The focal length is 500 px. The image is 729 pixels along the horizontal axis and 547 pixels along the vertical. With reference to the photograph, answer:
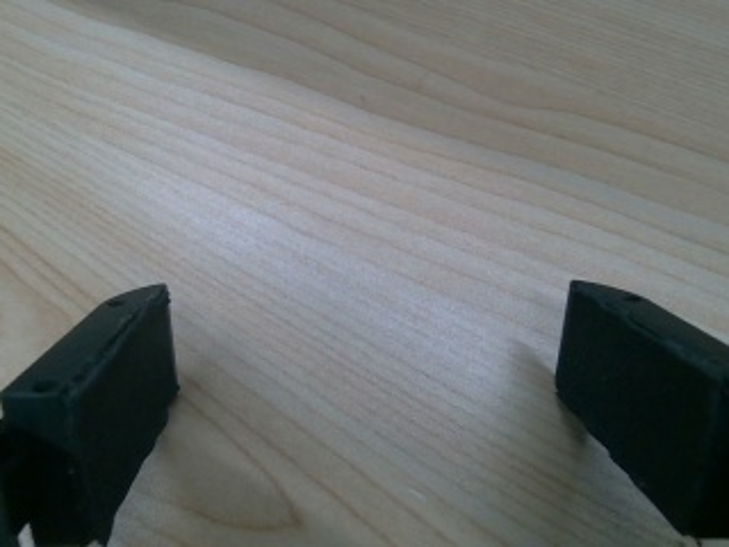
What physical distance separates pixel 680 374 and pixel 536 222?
65 millimetres

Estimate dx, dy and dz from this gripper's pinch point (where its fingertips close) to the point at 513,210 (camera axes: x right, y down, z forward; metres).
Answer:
(0.037, -0.022, 0.014)

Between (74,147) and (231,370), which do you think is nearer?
(231,370)

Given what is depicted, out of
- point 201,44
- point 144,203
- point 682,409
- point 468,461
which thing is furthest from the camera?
point 201,44

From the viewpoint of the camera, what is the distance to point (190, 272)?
11.2 centimetres

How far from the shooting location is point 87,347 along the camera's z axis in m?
0.06

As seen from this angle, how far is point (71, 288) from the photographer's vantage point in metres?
0.11

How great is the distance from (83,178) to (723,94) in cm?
18.2

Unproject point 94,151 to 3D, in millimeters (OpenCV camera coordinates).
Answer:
(-72, -33, 127)

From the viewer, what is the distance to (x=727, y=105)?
151mm

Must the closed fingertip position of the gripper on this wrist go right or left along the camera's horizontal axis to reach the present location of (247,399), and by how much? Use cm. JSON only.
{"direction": "left", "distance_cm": 2.3}

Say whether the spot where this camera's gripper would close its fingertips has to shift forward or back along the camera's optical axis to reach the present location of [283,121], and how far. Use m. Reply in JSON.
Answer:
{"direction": "forward", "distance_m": 0.024}

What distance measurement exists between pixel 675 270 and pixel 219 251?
107mm

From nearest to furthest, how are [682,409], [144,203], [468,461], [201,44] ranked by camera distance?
[682,409] → [468,461] → [144,203] → [201,44]

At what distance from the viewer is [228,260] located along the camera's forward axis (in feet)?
0.37

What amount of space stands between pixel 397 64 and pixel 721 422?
125 mm

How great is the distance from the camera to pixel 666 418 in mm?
69

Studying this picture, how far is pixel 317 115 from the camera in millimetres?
139

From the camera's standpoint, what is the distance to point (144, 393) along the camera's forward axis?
2.86 inches

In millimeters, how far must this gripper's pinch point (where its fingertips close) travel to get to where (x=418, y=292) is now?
12

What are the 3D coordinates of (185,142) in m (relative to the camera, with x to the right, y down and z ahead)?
(-0.048, -0.036, 0.130)

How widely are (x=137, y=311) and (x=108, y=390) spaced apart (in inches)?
0.56

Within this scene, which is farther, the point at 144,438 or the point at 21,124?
the point at 21,124

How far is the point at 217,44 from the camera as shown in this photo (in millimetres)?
151

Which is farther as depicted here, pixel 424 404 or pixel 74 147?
pixel 74 147

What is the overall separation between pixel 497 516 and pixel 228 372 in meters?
0.06

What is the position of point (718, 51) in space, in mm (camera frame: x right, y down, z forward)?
(110, -70, 163)
